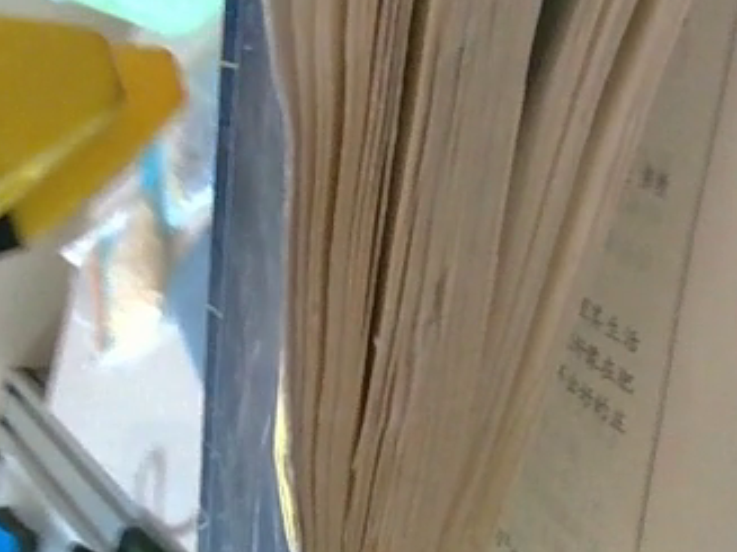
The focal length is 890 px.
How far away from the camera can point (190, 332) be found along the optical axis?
465 mm

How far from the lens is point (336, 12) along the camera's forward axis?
62 millimetres

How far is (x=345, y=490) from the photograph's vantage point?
0.230 feet

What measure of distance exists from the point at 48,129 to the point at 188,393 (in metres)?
0.375

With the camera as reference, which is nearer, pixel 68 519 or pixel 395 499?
pixel 395 499

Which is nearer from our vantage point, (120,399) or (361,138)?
(361,138)

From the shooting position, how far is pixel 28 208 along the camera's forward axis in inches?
9.11

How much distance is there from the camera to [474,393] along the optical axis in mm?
75

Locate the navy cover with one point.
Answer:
(244, 357)

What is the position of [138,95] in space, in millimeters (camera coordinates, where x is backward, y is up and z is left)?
(-227, 45, 58)

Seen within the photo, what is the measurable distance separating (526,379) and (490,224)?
0.055 feet

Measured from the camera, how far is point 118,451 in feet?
1.859

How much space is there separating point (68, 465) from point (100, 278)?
0.449 ft

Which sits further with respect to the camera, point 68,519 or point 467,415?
point 68,519

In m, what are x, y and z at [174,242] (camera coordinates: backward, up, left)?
(-0.536, 0.020, 0.118)

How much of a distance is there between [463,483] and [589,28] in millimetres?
39

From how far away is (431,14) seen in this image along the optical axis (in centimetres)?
6.3

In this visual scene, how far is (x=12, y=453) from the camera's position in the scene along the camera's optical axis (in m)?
0.671
